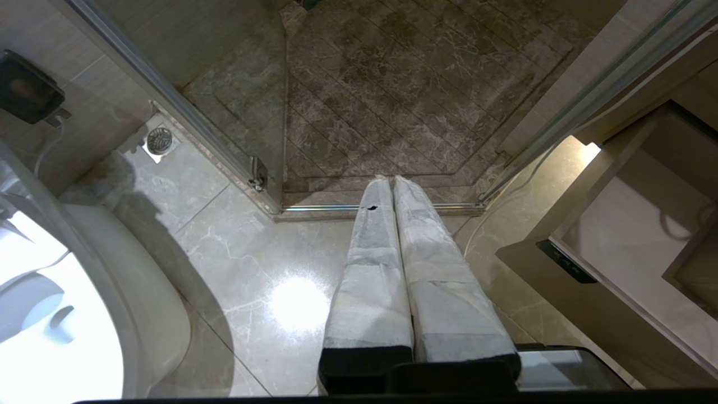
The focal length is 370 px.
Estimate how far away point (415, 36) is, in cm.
117.4
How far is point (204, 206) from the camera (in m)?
1.06
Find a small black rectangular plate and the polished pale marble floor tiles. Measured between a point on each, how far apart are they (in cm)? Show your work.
Small black rectangular plate: pixel (566, 262), depth ~ 58.6 cm
Polished pale marble floor tiles: pixel (269, 280), depth ~ 101.1 cm
Gap in the image plane ~ 59.1 cm
Depth gap = 101.1 - 58.6 = 42.5 cm
Straight-line distance = sqrt(gap in the image plane**2 + depth gap**2) = sqrt(59.1**2 + 42.5**2) = 72.8 cm
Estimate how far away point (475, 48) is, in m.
1.16
